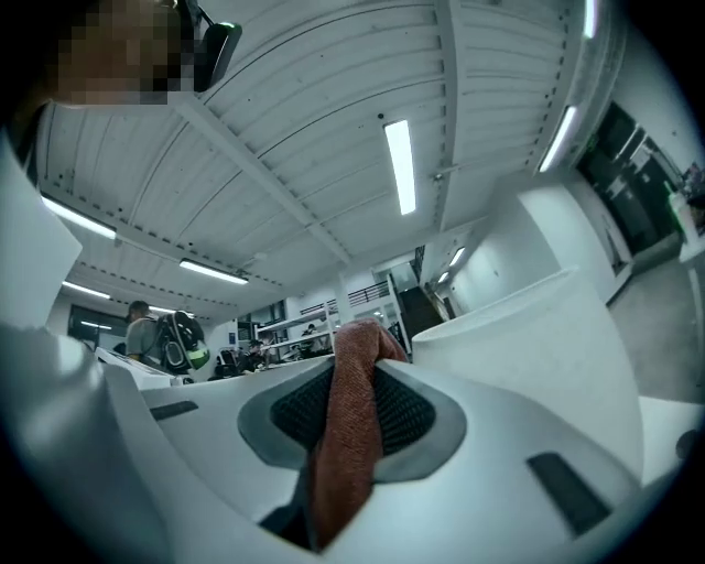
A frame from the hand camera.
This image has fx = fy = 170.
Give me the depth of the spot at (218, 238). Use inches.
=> Roughly 80.6 inches from the viewpoint.
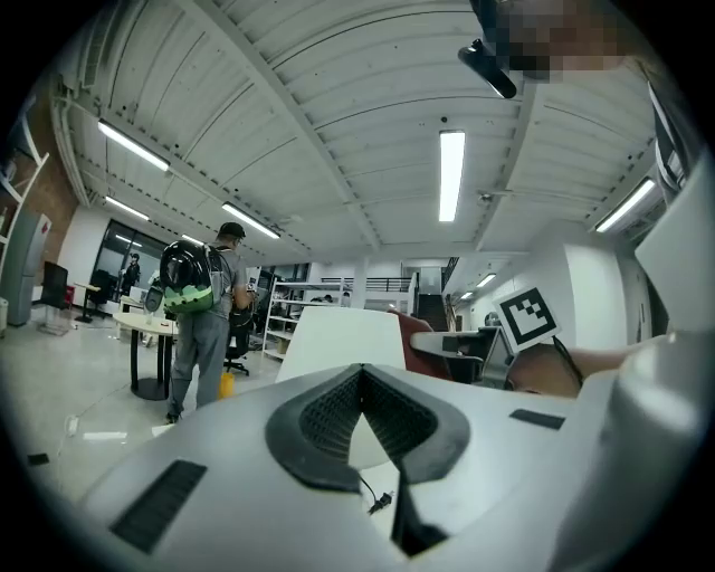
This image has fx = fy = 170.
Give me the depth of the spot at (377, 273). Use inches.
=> Roughly 256.0 inches from the viewpoint.
